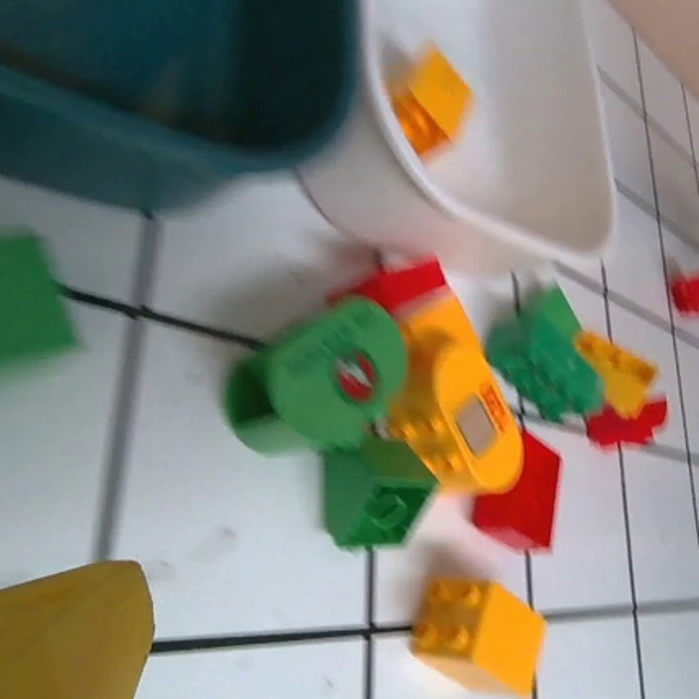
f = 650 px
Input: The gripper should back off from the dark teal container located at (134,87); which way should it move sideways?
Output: Right.
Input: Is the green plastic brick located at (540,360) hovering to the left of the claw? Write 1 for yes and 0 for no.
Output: 0
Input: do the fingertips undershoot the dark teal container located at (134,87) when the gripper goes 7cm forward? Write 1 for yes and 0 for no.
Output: 1
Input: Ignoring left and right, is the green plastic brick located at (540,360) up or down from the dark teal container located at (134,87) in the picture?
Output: Down.
